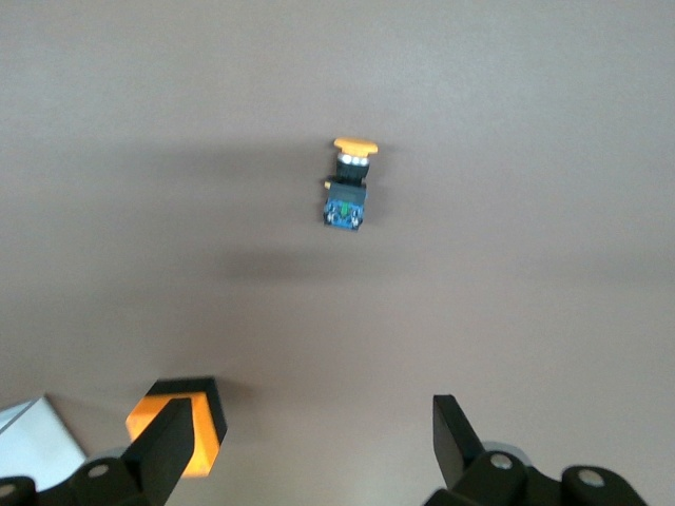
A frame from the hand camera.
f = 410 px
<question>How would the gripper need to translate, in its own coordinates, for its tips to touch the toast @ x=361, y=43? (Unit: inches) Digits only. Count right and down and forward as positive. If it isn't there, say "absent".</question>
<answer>absent</answer>
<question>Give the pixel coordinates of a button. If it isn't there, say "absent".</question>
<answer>x=348, y=185</answer>
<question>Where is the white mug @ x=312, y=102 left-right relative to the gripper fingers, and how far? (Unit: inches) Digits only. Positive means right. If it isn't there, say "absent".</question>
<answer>absent</answer>
